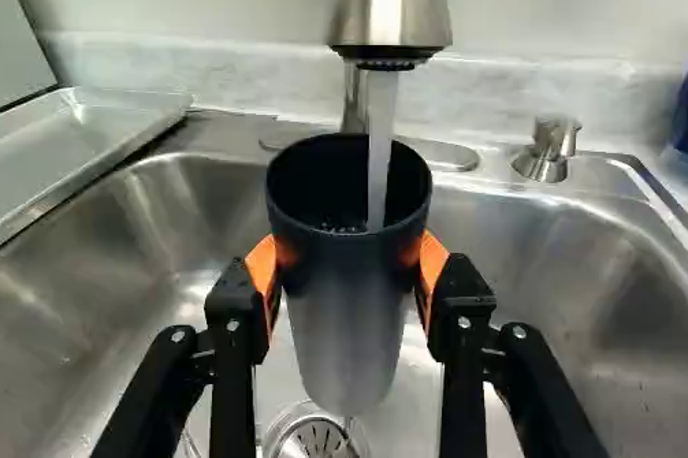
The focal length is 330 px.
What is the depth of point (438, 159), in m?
0.36
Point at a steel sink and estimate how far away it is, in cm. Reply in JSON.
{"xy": [579, 295], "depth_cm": 32.9}
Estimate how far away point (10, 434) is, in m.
0.28
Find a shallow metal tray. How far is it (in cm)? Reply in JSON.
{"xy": [25, 172], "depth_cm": 36.2}
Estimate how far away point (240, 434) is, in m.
0.09
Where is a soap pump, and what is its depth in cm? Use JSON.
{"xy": [550, 148], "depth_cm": 32.7}
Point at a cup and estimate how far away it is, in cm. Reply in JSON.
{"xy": [345, 337], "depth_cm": 14.3}
